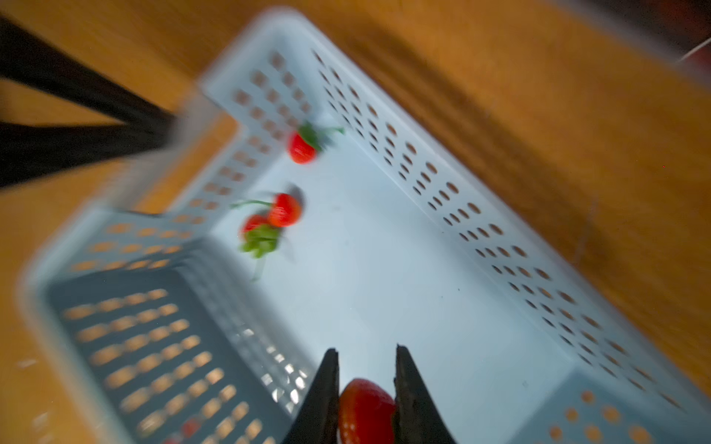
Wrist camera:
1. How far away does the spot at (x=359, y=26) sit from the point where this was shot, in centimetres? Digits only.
22.7
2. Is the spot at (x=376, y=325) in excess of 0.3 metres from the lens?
nope
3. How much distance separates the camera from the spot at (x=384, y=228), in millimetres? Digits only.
203
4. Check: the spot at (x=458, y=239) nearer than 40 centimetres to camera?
yep
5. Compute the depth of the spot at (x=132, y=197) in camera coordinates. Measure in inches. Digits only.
5.6
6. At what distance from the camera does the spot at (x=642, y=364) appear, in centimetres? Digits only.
11.6
